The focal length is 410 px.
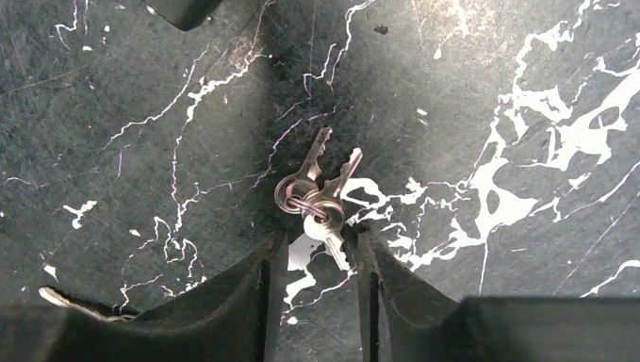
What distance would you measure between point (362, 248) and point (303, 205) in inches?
1.25

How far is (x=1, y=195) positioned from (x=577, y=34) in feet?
0.640

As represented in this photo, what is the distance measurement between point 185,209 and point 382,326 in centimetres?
9.9

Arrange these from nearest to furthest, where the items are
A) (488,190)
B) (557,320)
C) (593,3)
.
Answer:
(557,320)
(593,3)
(488,190)

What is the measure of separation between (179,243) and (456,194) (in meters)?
0.103

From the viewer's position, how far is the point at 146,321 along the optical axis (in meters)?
0.070

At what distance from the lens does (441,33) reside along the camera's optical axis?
114mm

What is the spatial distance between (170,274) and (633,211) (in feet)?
0.576

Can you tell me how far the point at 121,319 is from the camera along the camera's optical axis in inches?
6.74

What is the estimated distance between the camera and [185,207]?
0.485ft

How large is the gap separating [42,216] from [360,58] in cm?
12.7

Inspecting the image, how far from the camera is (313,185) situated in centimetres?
14.0

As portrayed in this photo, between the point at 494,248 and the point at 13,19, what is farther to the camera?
the point at 494,248

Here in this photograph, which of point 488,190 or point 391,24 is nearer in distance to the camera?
point 391,24

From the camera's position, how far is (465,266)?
155 mm

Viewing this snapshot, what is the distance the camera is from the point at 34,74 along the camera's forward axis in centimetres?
12.7

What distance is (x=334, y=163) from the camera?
0.136 meters

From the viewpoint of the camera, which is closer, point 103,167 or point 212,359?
point 212,359

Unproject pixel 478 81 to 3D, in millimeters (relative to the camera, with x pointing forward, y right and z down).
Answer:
(120, 47, -30)

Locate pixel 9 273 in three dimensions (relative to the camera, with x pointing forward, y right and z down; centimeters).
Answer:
(16.8, -12.4, 3.7)

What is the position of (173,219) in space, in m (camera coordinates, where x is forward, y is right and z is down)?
(0.150, -0.053, 0.014)

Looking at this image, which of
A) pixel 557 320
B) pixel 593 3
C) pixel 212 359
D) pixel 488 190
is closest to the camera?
pixel 557 320

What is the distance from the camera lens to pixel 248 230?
15.1 centimetres
